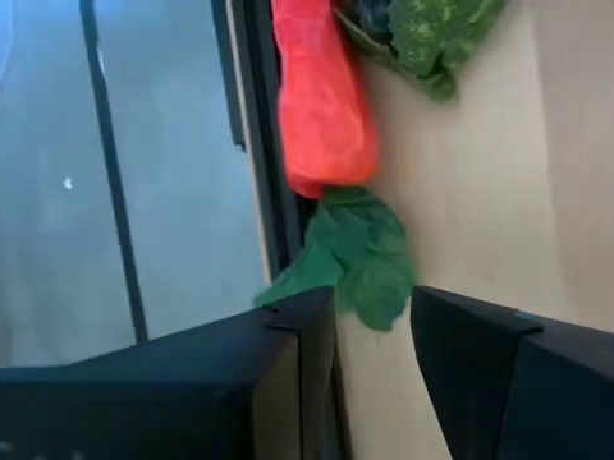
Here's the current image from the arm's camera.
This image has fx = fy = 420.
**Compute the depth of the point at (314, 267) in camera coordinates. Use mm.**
164 mm

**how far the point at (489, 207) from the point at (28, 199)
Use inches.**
78.0 in

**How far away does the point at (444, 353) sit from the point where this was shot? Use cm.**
8.0 cm

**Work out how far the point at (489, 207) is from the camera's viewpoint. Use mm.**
160 mm

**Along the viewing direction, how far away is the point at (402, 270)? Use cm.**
16.4 cm

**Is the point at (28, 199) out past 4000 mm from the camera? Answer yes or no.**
no

